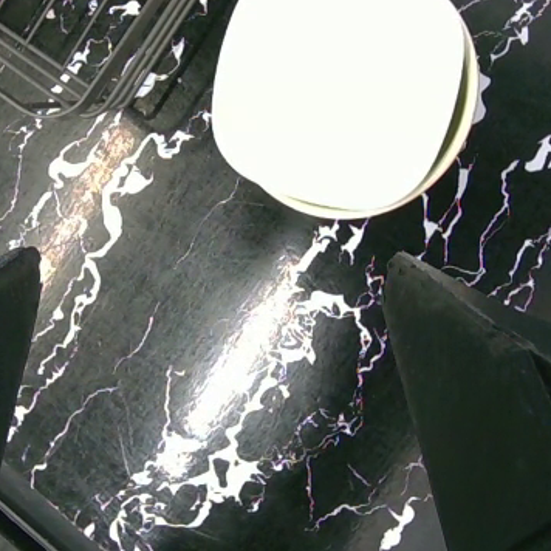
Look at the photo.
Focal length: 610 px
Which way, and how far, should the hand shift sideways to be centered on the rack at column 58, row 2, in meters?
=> left by 0.098
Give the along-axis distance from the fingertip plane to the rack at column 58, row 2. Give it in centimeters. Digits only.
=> 26.4
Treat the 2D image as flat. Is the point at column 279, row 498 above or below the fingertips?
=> below
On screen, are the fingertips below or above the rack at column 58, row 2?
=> below
